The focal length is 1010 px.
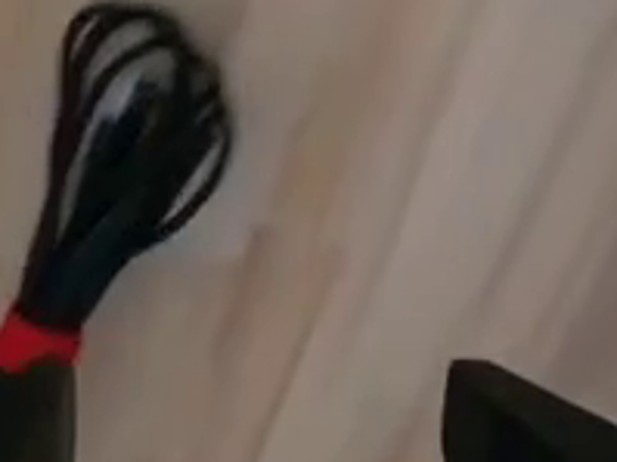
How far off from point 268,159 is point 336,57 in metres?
0.03

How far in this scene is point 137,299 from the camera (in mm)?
274

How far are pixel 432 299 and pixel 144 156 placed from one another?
0.09 m

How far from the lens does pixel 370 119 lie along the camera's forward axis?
0.873ft

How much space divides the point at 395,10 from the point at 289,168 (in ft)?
0.16

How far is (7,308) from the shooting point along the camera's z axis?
0.838 feet

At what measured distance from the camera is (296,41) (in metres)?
0.26

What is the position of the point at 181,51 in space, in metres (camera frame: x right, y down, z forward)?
(-0.032, -0.045, 0.250)

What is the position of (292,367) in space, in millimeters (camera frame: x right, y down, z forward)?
(-5, 38, 282)

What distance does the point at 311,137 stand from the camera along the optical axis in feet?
0.87

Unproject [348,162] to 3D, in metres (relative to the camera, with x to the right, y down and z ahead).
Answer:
(0.010, -0.018, 0.269)

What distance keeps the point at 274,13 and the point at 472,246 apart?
0.08m

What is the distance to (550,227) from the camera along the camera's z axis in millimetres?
276

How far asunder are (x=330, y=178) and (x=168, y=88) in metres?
0.05

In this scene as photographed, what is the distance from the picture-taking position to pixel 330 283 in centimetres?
27.7

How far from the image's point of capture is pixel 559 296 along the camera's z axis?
0.923 feet

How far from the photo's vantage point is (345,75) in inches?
10.35

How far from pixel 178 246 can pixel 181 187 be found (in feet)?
0.06
